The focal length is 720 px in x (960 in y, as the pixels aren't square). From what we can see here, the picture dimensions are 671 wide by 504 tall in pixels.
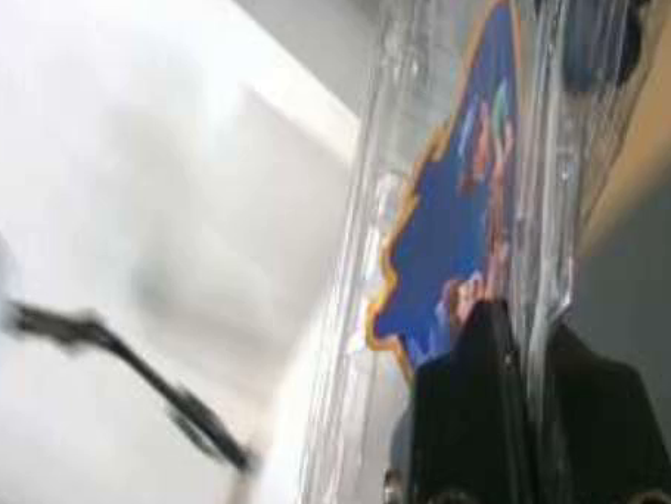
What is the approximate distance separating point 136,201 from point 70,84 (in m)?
0.12

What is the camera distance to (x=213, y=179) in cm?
83.4

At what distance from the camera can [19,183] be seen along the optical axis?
92.7cm

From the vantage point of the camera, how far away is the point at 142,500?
1.23 m

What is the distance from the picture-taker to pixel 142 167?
0.87 meters

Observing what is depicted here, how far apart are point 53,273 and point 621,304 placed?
31.28 inches

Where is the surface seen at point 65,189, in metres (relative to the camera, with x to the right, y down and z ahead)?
(-0.311, -0.053, 0.912)

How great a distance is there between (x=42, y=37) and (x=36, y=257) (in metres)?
0.26

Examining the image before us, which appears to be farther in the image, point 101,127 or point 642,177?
point 101,127

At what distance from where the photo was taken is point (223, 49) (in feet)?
2.49

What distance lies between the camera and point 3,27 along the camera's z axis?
814 millimetres

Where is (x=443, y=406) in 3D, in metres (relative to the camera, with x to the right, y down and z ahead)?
(0.017, 0.019, 0.113)

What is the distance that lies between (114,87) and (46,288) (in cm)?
29.0

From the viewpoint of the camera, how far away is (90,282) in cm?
99.0

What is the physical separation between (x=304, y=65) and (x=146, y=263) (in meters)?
0.32

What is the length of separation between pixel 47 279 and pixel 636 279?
2.674ft

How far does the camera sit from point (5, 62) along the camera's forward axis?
0.84 metres

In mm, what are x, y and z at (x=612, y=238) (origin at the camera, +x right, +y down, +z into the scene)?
(174, -7, 432)

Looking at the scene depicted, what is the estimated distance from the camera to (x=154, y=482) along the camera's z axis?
3.902 feet
